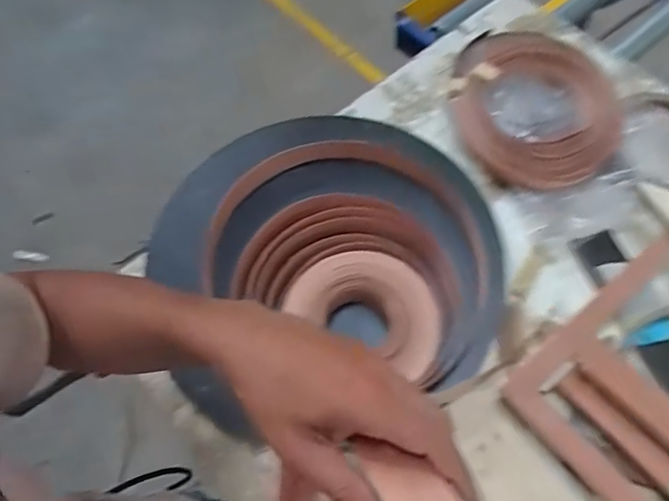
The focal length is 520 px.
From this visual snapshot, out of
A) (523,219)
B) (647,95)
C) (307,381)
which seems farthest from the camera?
(647,95)

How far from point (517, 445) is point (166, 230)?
552 millimetres

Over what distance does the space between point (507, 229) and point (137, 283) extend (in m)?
0.52

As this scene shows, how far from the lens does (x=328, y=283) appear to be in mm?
652

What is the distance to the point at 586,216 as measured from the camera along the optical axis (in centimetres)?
71.7

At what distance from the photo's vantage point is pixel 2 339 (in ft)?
1.04

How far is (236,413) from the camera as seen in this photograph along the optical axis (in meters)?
0.64

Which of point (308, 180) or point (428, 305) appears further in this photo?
point (308, 180)

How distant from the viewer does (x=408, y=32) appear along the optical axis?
1250 mm

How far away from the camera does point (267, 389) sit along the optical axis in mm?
301

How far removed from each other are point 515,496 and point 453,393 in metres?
0.12

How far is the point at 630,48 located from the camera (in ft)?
3.82

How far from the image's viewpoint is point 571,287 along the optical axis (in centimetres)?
68.8

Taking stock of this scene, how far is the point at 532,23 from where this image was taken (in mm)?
920

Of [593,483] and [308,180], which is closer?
[593,483]

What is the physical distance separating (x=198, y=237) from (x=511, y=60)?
1.777 ft

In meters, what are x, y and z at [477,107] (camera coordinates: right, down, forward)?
(0.211, -0.212, 0.766)

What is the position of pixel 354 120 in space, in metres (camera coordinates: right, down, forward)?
(0.031, -0.205, 0.814)

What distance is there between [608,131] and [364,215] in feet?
1.24

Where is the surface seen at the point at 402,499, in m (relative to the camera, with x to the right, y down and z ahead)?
(0.038, 0.138, 0.286)

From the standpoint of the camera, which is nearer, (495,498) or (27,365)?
(27,365)

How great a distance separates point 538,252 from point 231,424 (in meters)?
0.47

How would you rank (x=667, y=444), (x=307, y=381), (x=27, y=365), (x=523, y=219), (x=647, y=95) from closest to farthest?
(x=307, y=381) → (x=27, y=365) → (x=667, y=444) → (x=523, y=219) → (x=647, y=95)
